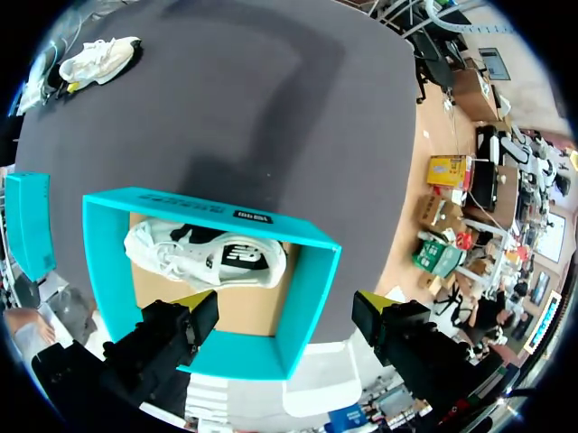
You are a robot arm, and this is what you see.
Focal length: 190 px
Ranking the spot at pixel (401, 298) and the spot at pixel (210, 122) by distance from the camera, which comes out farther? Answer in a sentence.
I'd go with the spot at pixel (401, 298).

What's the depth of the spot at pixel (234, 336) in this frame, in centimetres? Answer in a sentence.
That's 37.1 cm.

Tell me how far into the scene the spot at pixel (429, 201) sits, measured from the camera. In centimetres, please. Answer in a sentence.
Its depth is about 125.6 cm.

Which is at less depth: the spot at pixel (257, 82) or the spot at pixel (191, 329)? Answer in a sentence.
I'd say the spot at pixel (191, 329).

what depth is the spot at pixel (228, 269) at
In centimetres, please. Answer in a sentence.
The camera is 30.1 cm from the spot at pixel (228, 269).

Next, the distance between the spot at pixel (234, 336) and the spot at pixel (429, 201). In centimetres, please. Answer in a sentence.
They're about 162.3 cm apart.

